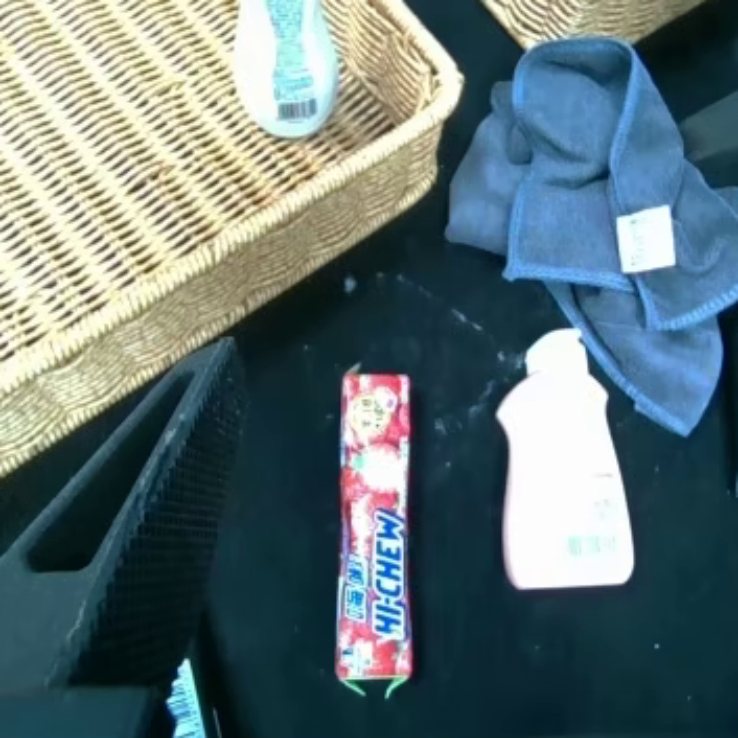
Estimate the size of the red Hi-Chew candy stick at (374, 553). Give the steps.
Physical size ≈ 12.5 cm
Edges: (374, 375), (374, 678)
Size in pixels = 678 − 375 = 303 px
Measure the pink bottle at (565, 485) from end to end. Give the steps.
Physical size ≈ 11.4 cm
Edges: (558, 331), (570, 586)
Size in pixels = √((570 − 558)² + (586 − 331)²) = 255 px
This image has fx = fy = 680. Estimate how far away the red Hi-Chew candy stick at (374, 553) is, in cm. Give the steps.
Depth = focal length × physical size ÷ size in pixels = 680 × 12.5 ÷ 303 = 28.1 cm
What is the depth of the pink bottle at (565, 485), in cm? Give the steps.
Depth = focal length × physical size ÷ size in pixels = 680 × 11.4 ÷ 255 = 30.4 cm
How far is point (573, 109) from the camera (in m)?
0.321
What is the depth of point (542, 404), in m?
0.302
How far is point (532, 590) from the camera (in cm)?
29.8
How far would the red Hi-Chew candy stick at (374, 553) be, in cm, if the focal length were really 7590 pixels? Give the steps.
Depth = focal length × physical size ÷ size in pixels = 7590 × 12.5 ÷ 303 = 313.1 cm
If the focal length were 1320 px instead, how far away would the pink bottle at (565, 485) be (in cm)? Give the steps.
Depth = focal length × physical size ÷ size in pixels = 1320 × 11.4 ÷ 255 = 59.0 cm
